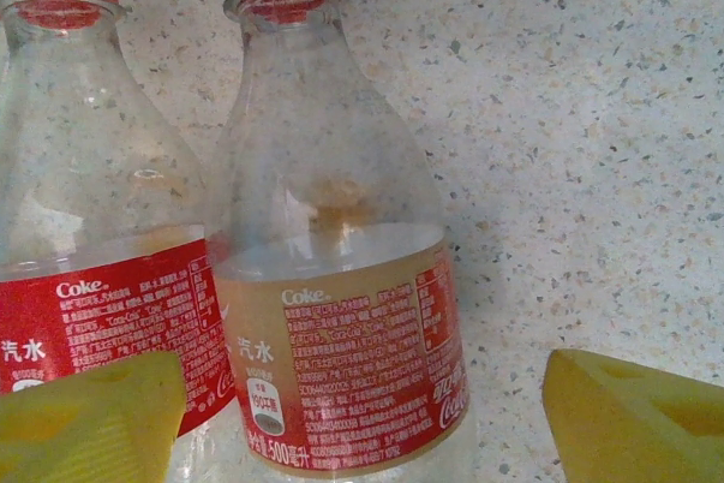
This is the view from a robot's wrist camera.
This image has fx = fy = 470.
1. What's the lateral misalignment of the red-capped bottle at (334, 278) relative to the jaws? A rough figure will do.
6 mm left, approximately.
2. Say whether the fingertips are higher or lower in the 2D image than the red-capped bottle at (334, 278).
In the 2D image, the fingertips appear lower than the red-capped bottle at (334, 278).
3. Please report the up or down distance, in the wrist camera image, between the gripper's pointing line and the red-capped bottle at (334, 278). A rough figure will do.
Roughly 14 mm up.
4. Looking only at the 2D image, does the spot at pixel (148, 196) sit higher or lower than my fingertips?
The spot at pixel (148, 196) is higher in the 2D image.
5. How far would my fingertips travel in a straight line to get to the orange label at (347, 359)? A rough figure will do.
The fingertips are 6 mm from the orange label at (347, 359).
